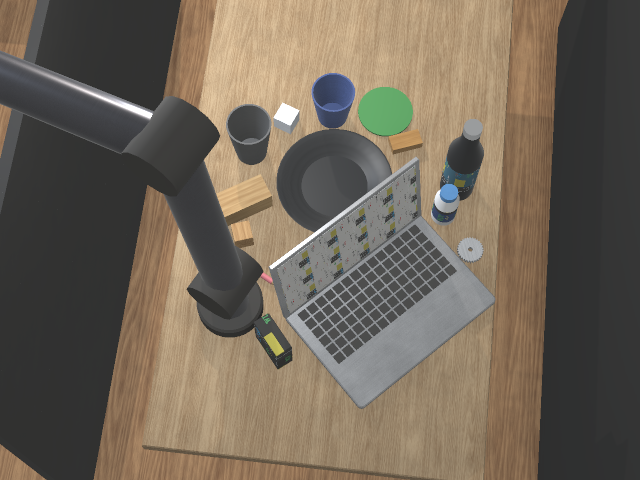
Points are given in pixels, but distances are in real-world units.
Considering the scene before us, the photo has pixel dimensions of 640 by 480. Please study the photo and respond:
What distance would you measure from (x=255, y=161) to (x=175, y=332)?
0.338 m

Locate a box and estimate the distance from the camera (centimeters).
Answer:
[273, 341], 186.7 centimeters

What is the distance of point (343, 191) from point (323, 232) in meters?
0.242

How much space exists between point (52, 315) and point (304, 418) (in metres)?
0.550

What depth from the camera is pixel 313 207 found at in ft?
6.694

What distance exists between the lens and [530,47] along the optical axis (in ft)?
10.142

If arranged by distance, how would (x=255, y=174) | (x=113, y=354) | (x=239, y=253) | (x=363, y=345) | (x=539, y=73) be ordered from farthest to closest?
(x=539, y=73)
(x=113, y=354)
(x=255, y=174)
(x=363, y=345)
(x=239, y=253)

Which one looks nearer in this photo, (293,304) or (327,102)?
(293,304)

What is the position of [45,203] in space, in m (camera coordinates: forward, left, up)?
(2.019, 0.479, 0.064)

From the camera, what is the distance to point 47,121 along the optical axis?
148.8 cm

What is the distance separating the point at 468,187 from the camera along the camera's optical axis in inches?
78.84

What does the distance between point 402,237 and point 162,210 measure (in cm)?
105.5

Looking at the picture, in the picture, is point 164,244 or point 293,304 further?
point 164,244

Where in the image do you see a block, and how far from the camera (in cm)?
(405, 141), 207.3 cm

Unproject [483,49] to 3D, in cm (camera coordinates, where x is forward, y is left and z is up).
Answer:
(216.2, -30.6, 35.6)

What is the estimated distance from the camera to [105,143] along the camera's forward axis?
57.29 inches

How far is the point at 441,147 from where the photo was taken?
6.852 feet

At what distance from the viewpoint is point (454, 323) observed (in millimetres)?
1957

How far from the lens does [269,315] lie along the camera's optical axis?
74.13 inches
